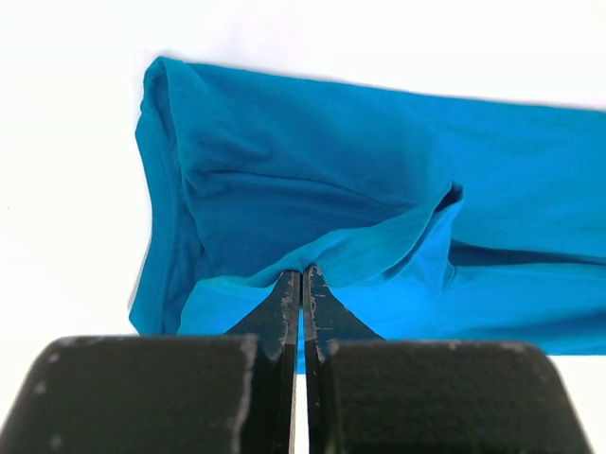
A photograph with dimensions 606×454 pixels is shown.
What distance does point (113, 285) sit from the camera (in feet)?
0.92

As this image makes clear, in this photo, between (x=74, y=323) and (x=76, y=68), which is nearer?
(x=76, y=68)

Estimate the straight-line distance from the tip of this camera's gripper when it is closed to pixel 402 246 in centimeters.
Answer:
5.8

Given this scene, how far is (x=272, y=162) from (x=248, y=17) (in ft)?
0.32

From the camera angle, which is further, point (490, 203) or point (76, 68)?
point (490, 203)

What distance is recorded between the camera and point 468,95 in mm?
273

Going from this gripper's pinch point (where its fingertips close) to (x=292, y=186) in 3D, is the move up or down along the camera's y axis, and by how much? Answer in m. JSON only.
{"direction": "up", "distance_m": 0.050}

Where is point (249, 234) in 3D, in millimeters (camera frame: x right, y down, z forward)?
(-42, 3, 278)

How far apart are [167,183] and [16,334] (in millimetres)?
169

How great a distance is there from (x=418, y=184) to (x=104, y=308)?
10.22 inches

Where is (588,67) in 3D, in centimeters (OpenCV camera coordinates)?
(21.3, -12.3, 27.7)

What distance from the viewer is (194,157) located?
0.827 ft

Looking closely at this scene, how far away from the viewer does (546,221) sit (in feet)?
0.98

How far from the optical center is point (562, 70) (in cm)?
27.5

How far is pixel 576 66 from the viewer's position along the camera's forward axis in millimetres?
276

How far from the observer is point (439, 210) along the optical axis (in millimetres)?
195

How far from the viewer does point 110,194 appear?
26.5cm

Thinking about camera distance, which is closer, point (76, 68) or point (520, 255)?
point (76, 68)

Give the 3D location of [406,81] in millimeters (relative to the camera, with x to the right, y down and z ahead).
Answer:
(73, -108, 267)

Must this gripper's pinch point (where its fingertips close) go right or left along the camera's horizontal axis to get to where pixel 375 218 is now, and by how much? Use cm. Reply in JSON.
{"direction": "right", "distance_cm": 5.5}

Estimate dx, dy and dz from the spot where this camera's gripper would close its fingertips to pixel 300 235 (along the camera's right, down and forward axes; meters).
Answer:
(-0.002, -0.014, 0.132)

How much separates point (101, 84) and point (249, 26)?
0.11 metres

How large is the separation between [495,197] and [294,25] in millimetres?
199

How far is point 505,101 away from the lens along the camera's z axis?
276mm

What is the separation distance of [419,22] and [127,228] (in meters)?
0.26
